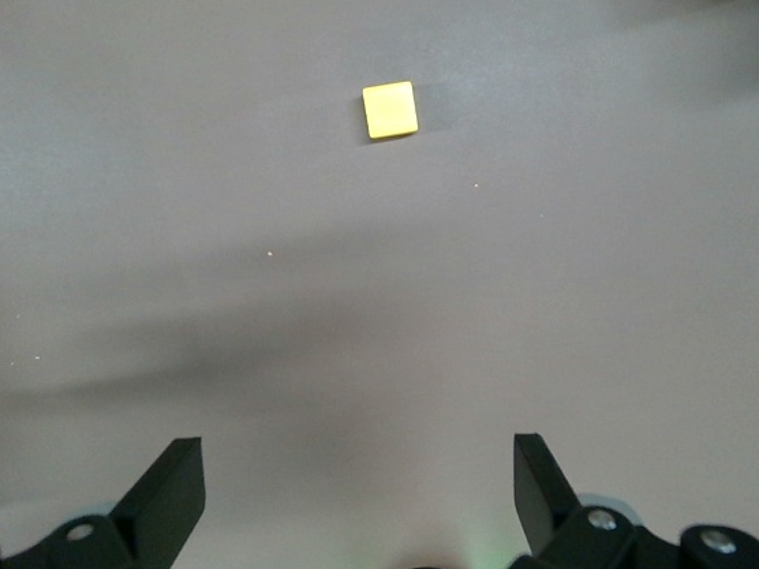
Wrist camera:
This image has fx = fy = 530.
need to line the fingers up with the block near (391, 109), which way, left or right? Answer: Right.
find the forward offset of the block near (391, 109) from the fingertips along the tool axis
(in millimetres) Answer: 388 mm.
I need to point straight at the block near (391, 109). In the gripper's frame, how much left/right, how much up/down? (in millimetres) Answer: 12 mm to the right / 160 mm up.
